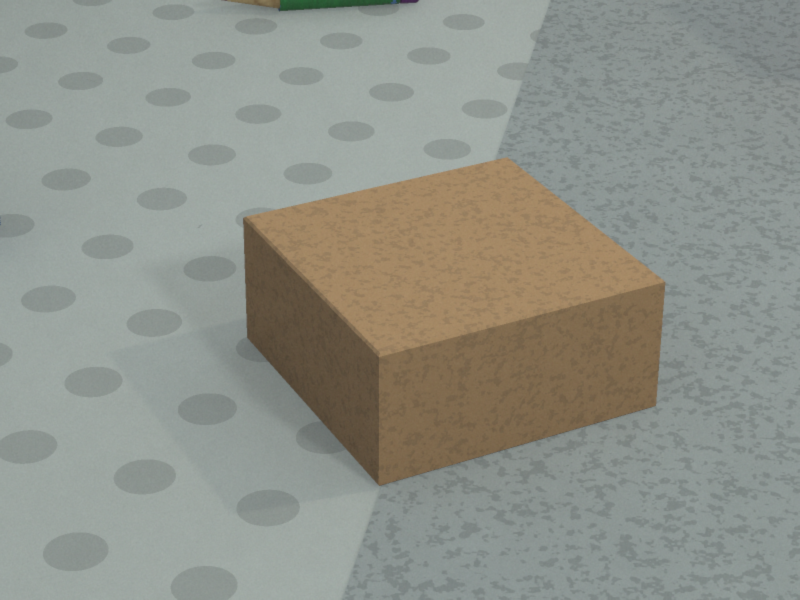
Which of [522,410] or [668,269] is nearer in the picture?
[522,410]

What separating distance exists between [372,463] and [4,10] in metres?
0.425

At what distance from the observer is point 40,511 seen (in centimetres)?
66.7

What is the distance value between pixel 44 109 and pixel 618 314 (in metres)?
0.329

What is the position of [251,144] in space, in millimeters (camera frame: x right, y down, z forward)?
(-61, -64, 893)

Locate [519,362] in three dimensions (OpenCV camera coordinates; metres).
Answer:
(0.037, 0.020, 0.682)

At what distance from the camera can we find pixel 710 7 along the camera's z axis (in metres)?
1.024

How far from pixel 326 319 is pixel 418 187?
8.5cm

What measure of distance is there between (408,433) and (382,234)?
0.079 m

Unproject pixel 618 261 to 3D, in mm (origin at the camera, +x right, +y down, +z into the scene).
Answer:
(71, -12, 706)

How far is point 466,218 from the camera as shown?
73.1cm

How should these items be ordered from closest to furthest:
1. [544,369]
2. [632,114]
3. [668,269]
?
1. [544,369]
2. [668,269]
3. [632,114]

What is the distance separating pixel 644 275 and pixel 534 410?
0.056 metres

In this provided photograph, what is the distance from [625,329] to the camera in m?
0.697

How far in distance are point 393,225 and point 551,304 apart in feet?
0.237

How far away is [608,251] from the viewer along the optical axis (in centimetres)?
71.1

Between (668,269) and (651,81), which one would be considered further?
(651,81)

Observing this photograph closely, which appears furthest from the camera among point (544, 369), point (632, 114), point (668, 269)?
point (632, 114)

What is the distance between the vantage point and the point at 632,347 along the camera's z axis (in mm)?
702

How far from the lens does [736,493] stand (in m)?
0.677

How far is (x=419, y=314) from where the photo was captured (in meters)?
0.675

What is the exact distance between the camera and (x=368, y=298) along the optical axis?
0.684 metres
